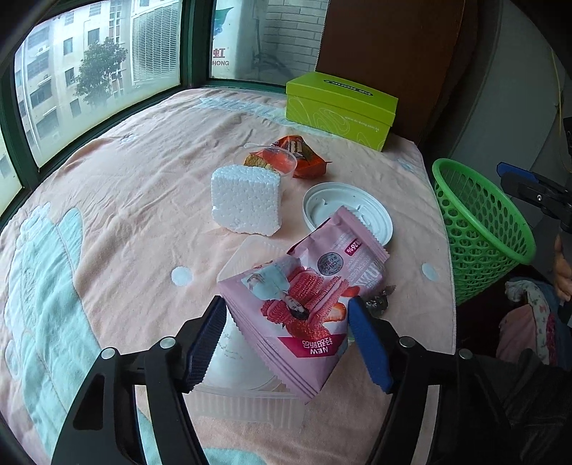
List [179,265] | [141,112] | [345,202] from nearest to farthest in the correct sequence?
[179,265]
[345,202]
[141,112]

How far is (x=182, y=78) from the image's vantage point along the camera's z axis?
0.548 metres

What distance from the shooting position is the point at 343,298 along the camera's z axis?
0.116 metres

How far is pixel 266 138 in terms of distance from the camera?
1.114ft

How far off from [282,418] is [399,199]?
0.293m

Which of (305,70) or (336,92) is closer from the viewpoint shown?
(336,92)

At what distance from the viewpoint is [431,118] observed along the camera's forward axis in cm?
38.3

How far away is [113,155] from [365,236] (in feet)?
1.379

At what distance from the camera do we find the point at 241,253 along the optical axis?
0.196 m

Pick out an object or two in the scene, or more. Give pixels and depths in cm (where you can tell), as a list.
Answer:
- clear plastic tray (247, 404)
- white lid (327, 202): 24.0 cm
- green basket (479, 222)
- white foam block (247, 200): 17.6 cm
- crumpled silver foil scrap (381, 299)
- orange wrapper (304, 157): 25.2 cm

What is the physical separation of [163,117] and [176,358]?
52.2cm

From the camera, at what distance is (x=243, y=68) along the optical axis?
2.510 feet

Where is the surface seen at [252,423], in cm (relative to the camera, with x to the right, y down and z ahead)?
(-2.3, 12.2, 11.1)

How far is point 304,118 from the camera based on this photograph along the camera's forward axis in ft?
1.263

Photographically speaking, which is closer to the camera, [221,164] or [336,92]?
[221,164]

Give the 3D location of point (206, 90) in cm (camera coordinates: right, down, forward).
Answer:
(-24.4, -47.3, 52.7)

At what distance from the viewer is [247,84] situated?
587 mm

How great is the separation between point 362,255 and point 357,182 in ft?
0.596
